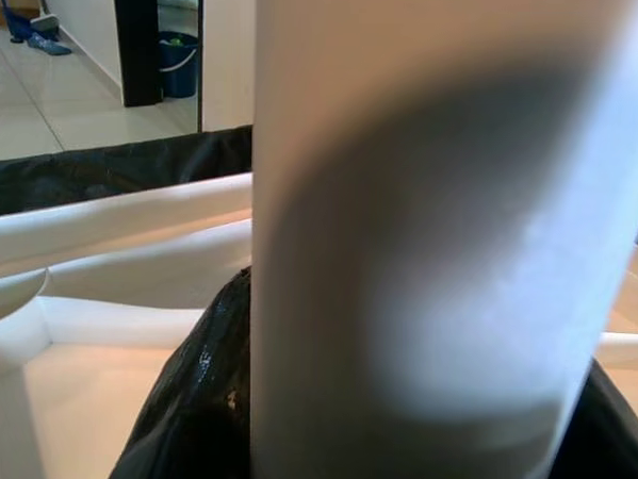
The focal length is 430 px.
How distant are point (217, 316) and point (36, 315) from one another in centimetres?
18.3

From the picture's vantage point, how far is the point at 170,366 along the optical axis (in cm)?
6.8

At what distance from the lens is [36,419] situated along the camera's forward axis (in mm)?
186

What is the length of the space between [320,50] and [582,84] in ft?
0.08

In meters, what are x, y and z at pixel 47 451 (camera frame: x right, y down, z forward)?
(-0.111, 0.087, 0.178)

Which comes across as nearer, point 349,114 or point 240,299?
point 349,114

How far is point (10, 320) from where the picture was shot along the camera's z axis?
199mm

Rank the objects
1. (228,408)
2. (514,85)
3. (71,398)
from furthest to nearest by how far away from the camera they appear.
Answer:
1. (71,398)
2. (228,408)
3. (514,85)

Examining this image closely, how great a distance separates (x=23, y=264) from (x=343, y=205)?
256 mm

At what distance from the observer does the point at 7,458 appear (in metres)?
0.17

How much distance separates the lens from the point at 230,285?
0.08 meters

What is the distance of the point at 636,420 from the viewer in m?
0.06

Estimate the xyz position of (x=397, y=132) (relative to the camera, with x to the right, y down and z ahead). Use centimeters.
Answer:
(0.8, -1.1, 4.2)

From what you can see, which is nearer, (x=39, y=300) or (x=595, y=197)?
(x=595, y=197)

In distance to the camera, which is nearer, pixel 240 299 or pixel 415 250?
pixel 415 250

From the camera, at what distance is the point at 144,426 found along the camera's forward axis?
2.36 inches

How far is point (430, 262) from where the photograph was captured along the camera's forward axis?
46mm

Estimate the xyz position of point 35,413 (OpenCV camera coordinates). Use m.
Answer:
(-0.123, 0.075, 0.188)

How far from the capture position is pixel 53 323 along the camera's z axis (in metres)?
0.21

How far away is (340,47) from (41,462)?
206 millimetres

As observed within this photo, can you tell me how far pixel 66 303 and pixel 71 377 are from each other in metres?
0.04

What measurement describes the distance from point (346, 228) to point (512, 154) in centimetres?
1.8

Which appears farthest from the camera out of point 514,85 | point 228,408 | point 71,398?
point 71,398
